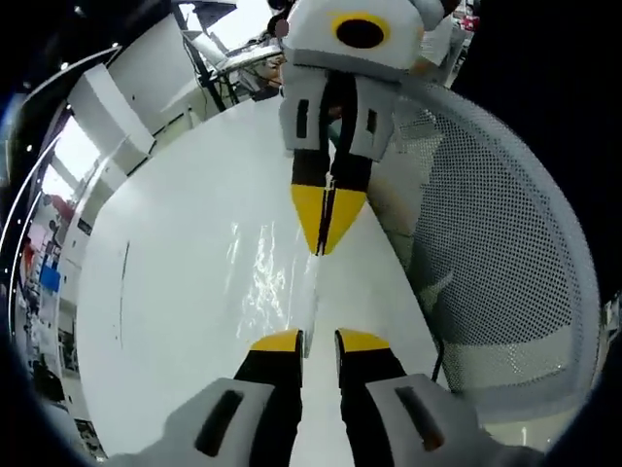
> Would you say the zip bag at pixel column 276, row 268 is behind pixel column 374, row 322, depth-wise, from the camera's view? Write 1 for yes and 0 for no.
1
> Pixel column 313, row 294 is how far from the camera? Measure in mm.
240mm.
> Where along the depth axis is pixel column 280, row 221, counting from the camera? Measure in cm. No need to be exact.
30cm.
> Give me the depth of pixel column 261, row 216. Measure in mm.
315mm.
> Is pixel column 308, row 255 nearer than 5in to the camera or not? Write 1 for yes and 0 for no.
0
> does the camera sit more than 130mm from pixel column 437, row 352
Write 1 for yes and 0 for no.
1
